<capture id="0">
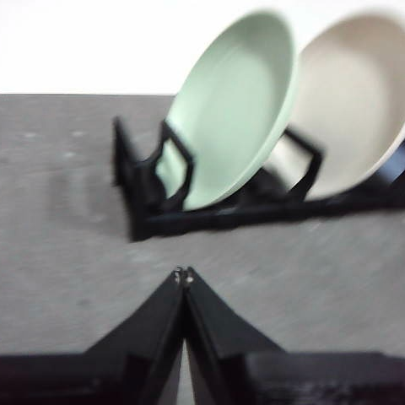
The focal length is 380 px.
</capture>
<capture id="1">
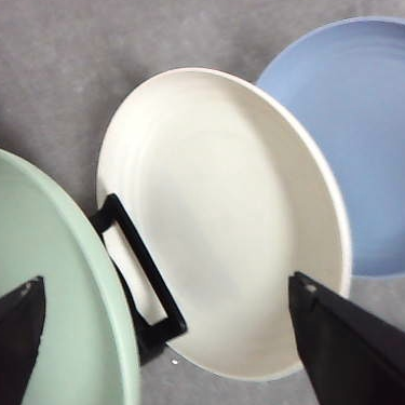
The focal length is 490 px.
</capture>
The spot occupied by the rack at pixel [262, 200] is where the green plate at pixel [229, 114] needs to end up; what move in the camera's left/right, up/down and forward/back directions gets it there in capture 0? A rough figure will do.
Right 4 cm; down 9 cm; forward 2 cm.
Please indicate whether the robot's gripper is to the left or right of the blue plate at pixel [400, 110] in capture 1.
Left.
